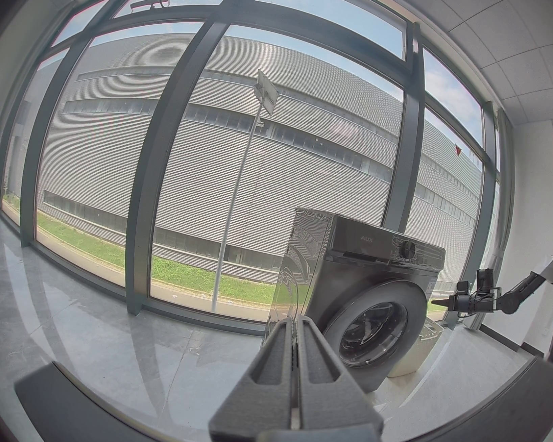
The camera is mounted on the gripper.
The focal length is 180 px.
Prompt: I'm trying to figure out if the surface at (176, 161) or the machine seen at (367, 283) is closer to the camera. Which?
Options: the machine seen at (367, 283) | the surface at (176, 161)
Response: the machine seen at (367, 283)

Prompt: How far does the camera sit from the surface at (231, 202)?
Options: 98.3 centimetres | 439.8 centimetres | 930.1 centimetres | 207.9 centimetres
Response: 98.3 centimetres

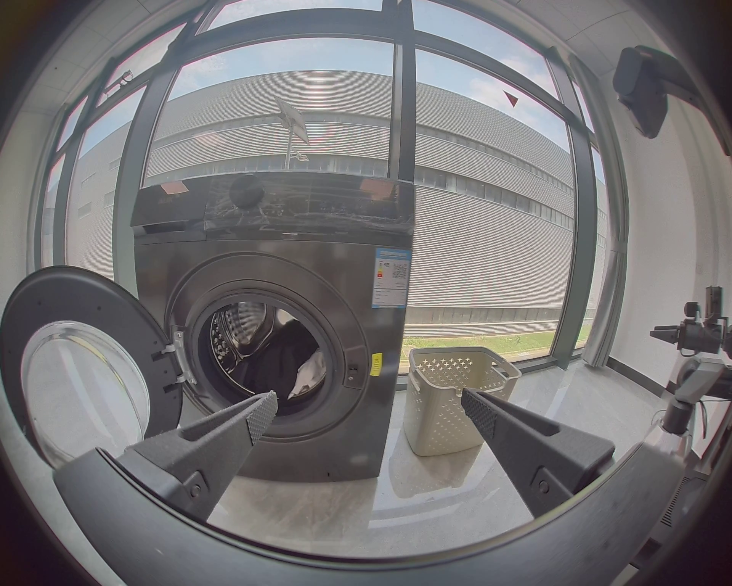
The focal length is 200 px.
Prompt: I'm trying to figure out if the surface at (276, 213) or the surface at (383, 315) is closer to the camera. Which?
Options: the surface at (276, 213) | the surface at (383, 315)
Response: the surface at (276, 213)

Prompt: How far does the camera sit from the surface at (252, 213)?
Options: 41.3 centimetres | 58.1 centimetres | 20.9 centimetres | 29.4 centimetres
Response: 29.4 centimetres

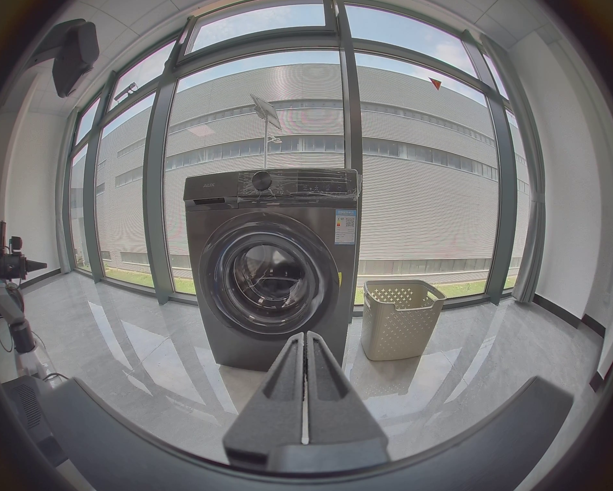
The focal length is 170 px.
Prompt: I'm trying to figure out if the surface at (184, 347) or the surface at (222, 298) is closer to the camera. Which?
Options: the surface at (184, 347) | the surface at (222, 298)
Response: the surface at (222, 298)

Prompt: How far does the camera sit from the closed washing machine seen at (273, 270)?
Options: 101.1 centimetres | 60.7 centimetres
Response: 60.7 centimetres

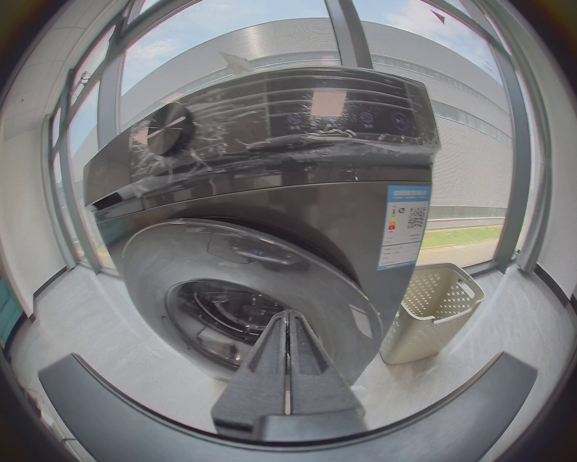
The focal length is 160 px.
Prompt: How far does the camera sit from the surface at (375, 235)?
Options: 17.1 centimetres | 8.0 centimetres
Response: 17.1 centimetres

